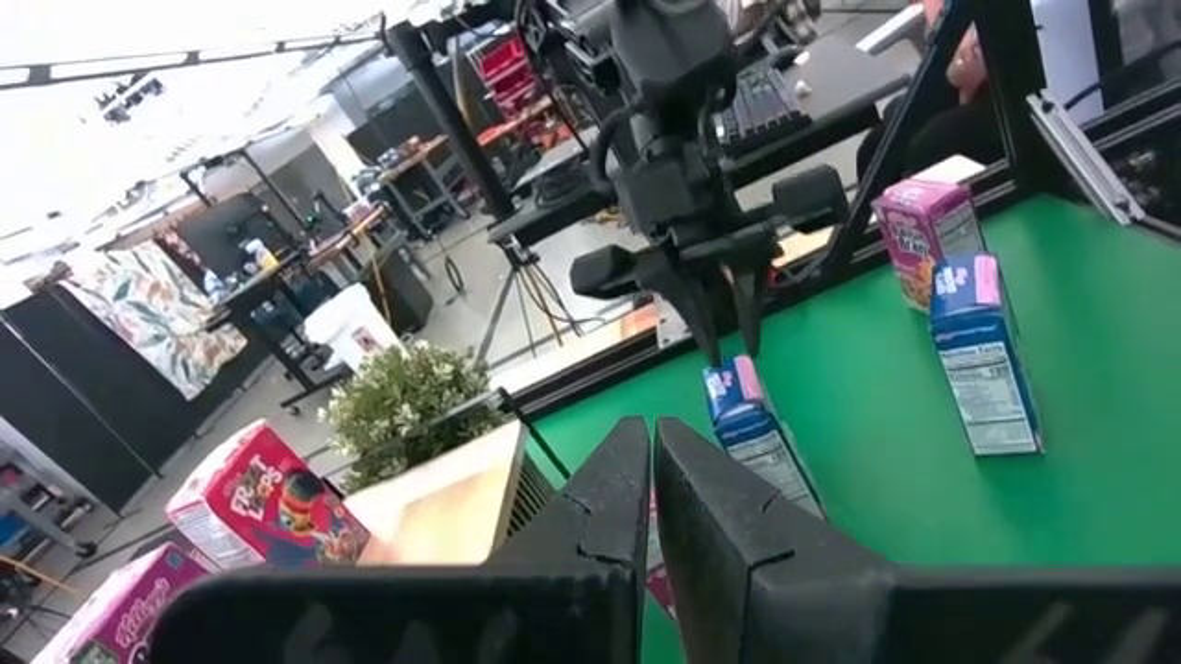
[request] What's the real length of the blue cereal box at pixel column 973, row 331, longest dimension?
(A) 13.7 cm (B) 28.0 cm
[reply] (A) 13.7 cm
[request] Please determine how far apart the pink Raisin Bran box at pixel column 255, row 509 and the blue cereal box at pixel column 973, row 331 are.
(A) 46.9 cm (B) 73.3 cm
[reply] (A) 46.9 cm
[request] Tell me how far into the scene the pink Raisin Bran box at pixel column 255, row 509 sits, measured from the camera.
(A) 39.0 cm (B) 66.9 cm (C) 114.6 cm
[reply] (A) 39.0 cm
